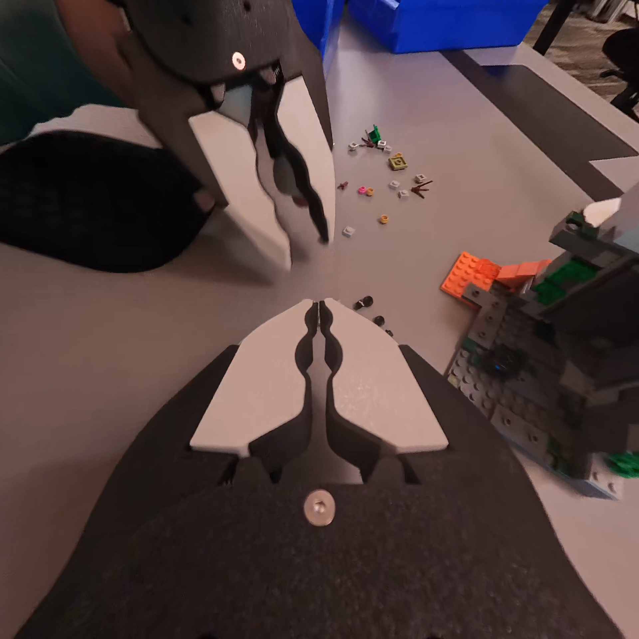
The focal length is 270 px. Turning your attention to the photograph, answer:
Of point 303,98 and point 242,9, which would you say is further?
point 303,98

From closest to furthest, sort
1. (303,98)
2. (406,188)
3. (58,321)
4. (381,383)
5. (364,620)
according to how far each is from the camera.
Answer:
(364,620) → (381,383) → (303,98) → (58,321) → (406,188)

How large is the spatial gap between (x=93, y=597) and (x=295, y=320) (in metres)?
0.083

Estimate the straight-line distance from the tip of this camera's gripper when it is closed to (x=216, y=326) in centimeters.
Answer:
8.3

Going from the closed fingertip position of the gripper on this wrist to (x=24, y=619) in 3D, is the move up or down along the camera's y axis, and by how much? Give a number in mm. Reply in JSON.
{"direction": "down", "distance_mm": 136}

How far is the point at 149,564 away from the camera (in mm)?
43

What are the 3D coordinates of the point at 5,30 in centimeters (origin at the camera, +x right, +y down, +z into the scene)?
(-16.5, -15.2, 14.1)

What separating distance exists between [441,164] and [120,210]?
31.3 cm

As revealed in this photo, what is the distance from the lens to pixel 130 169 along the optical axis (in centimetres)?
22.5

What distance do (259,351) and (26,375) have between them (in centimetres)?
17.0

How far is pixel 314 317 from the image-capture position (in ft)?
0.390

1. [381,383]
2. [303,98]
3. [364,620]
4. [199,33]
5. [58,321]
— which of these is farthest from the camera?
[58,321]

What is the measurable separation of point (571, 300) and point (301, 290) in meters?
0.182

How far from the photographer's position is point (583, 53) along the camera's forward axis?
8.373 feet

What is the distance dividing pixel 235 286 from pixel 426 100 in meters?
0.382

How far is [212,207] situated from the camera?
234 millimetres

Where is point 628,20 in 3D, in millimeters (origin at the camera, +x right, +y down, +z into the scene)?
(3570, -3462, 3100)

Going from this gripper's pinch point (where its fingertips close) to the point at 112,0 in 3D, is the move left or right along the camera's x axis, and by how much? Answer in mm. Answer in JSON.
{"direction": "left", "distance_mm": 88}

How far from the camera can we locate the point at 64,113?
18.7 centimetres

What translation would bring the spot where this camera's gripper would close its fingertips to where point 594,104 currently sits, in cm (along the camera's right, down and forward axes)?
(40.7, -31.1, 25.4)

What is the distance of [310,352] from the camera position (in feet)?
0.338

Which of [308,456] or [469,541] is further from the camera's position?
[308,456]

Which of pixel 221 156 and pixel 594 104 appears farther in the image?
pixel 594 104

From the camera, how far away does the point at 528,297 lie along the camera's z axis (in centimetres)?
19.2

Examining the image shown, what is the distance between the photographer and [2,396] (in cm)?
15.4

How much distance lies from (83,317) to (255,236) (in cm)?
13.1

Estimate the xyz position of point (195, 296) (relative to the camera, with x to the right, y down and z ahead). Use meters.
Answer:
(-0.090, -0.017, 0.195)
